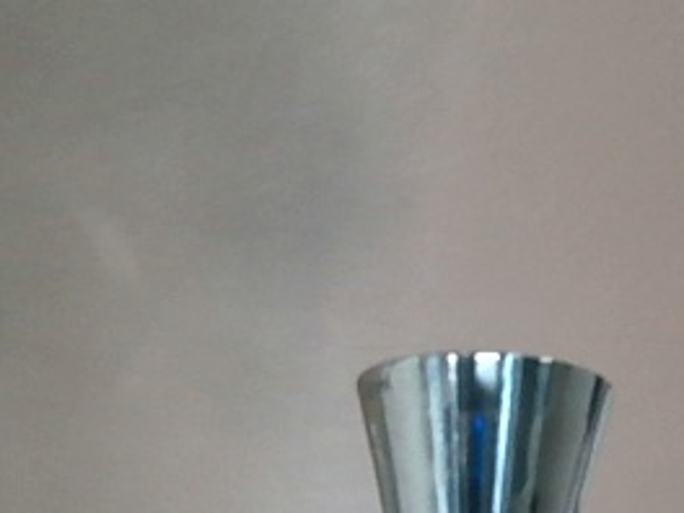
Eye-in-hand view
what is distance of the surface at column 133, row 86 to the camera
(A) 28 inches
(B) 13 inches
(B)
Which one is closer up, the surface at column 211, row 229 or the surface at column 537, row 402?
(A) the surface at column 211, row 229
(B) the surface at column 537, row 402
(B)
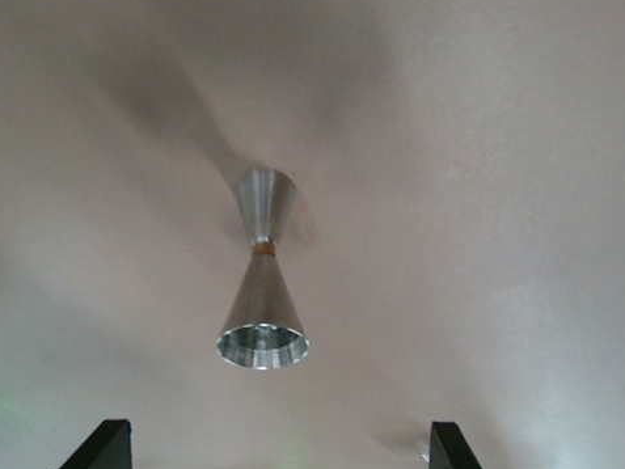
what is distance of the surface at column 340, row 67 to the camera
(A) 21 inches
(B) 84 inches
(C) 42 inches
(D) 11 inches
(D)
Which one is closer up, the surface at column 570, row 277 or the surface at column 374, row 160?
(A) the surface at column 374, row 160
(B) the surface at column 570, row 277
(A)
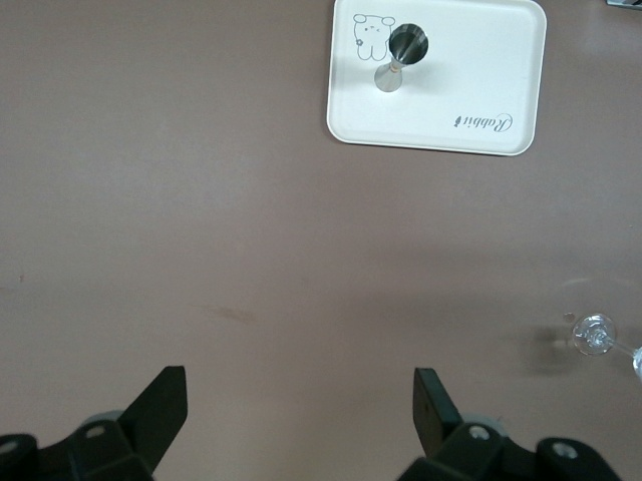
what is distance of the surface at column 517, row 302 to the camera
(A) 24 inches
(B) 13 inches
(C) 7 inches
(A)
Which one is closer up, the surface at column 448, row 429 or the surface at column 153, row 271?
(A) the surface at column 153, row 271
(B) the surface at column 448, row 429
(B)
